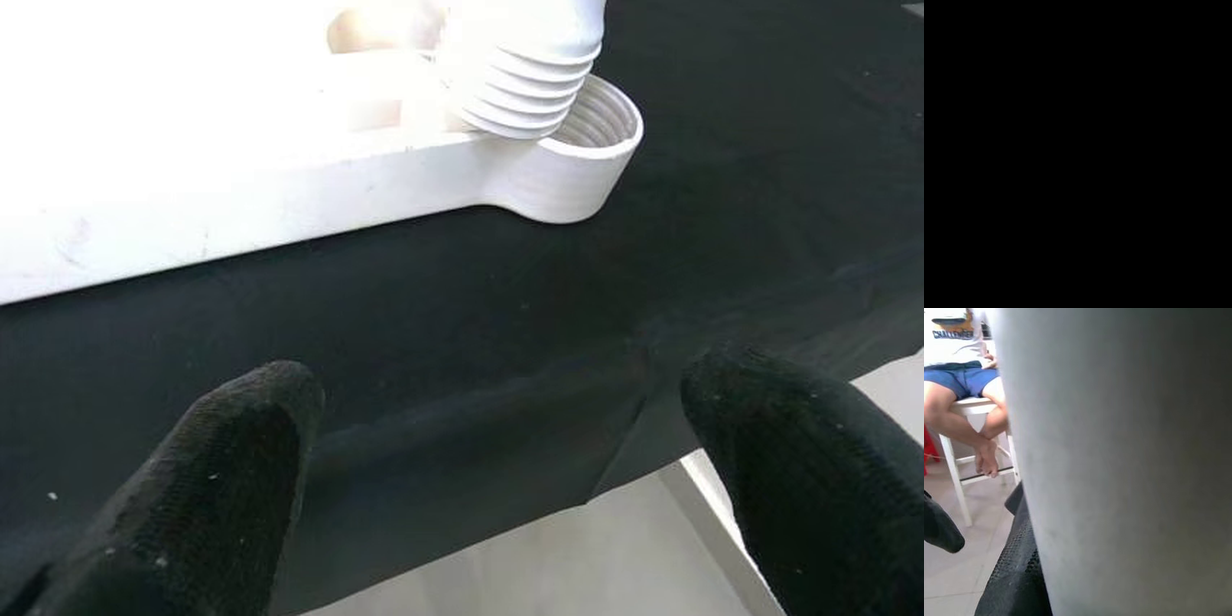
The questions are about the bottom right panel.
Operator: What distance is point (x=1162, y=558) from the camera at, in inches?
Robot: 2 inches.
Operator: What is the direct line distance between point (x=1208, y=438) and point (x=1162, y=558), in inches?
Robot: Straight line: 1 inch.
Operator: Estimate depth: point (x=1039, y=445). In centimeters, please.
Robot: Approximately 6 centimeters.
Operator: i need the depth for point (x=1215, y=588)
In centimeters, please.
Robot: Point (x=1215, y=588) sits about 6 centimeters away.
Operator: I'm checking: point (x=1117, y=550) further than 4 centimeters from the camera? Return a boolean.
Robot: True
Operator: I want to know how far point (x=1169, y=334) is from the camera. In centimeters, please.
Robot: It's about 5 centimeters away.
